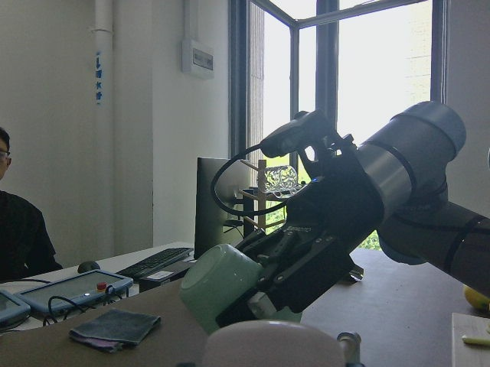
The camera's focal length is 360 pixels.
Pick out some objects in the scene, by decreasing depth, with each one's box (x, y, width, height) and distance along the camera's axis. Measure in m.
- black keyboard: [116, 248, 78, 33], 1.513 m
- black computer mouse: [77, 261, 23, 13], 1.351 m
- yellow fruit: [463, 284, 27, 27], 0.783 m
- gray cloth: [70, 309, 91, 43], 0.675 m
- cutting board: [452, 313, 38, 54], 0.581 m

